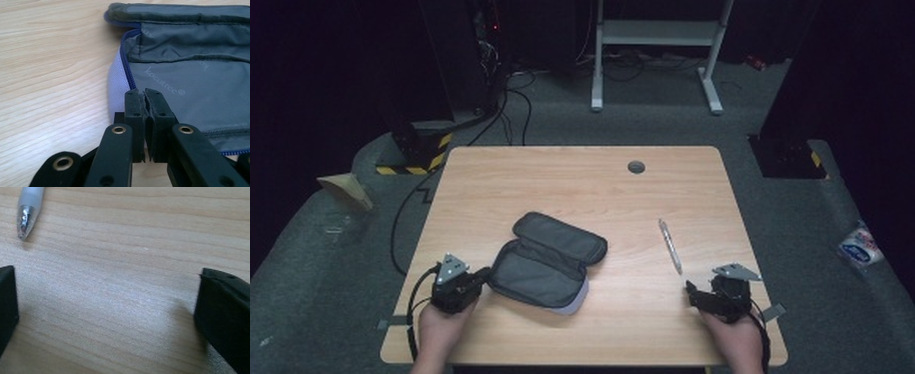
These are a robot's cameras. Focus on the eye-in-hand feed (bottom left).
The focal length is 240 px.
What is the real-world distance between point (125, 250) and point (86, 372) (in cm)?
5.8

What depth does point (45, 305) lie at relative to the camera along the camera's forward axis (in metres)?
0.100

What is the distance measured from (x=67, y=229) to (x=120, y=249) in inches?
1.12

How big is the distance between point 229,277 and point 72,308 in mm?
60

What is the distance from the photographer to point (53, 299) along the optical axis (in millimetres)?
102

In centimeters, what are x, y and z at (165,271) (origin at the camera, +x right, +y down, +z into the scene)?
(1.8, -0.4, 11.7)

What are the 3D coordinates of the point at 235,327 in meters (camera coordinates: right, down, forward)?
(0.031, 0.013, 0.076)

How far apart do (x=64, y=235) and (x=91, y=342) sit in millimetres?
54

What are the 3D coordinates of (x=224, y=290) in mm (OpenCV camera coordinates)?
(30, 3, 79)

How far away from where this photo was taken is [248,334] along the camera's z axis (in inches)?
2.82

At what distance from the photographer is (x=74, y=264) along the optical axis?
0.111m

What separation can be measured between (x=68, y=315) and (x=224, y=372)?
64 mm

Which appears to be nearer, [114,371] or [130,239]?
[114,371]

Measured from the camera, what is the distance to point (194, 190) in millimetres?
143

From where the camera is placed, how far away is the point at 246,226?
13.6 centimetres

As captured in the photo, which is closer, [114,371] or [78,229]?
[114,371]

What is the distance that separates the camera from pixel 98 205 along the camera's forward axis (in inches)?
5.08

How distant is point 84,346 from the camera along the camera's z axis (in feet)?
0.314

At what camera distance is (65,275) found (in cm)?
10.8

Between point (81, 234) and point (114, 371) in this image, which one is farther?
point (81, 234)

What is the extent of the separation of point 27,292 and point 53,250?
0.024 meters
